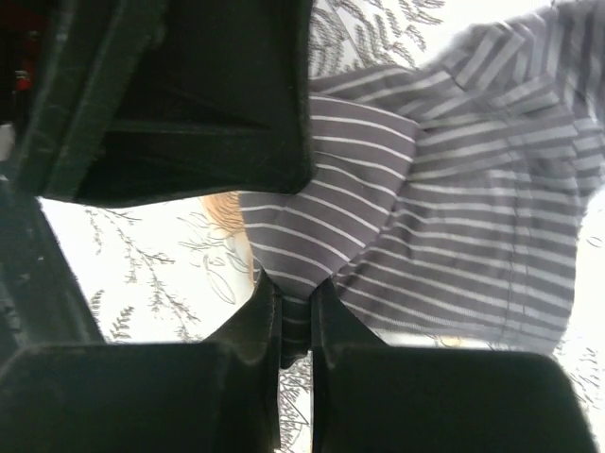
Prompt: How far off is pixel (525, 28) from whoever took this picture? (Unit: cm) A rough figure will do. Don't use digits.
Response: thirteen centimetres

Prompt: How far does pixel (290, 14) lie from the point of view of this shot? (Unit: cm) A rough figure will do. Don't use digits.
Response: seven centimetres

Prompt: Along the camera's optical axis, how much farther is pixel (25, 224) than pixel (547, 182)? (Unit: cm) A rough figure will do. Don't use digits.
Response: eight centimetres

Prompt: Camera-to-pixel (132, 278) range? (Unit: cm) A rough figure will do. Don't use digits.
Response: twenty centimetres

